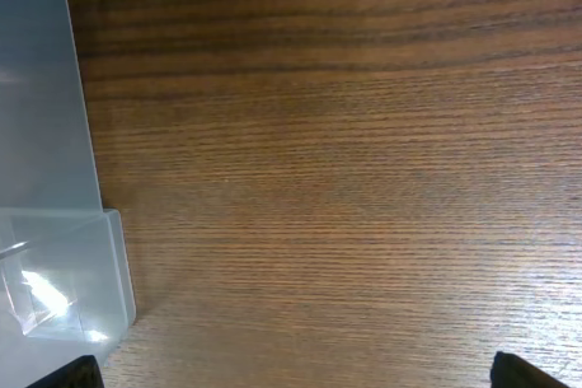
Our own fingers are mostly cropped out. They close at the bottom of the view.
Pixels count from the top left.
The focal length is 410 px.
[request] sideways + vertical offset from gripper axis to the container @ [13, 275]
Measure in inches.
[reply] left: 6.1in and down: 2.0in
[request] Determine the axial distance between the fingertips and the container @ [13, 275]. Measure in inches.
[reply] around 5.0in
